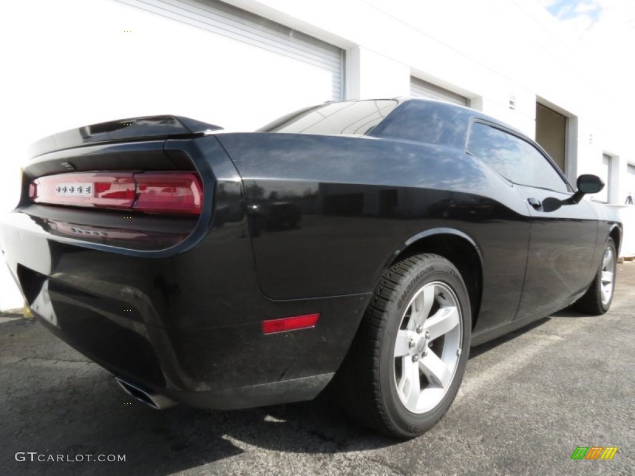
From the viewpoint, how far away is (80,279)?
1.47 metres

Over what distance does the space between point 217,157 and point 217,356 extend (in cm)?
58

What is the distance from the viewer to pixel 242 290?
1.30 m

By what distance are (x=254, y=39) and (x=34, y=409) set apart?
4.86 meters

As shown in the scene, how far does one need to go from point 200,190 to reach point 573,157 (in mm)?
16023

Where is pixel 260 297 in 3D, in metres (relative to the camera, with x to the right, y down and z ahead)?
(-0.17, 0.18, 1.33)

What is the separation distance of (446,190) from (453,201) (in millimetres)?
62

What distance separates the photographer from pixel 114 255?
4.38 feet

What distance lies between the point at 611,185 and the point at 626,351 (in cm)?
1876

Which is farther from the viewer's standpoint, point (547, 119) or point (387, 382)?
point (547, 119)

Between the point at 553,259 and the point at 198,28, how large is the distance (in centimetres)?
445

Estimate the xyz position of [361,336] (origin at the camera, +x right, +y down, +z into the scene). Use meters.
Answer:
(0.16, 0.35, 1.60)

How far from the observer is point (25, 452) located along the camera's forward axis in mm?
1752

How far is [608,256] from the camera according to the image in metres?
4.02

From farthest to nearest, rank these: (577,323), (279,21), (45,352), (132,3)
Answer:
(279,21)
(132,3)
(577,323)
(45,352)

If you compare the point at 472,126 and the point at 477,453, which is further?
the point at 472,126

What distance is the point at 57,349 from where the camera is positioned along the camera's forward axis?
9.53ft

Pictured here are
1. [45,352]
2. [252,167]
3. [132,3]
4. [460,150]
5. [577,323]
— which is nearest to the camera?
[252,167]

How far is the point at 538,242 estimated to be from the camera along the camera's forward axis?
250cm

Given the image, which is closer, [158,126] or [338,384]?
[158,126]

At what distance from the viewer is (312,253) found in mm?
1432

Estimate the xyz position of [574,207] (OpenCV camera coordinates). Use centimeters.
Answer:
(175, -21, 306)

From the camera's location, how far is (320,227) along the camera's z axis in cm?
145
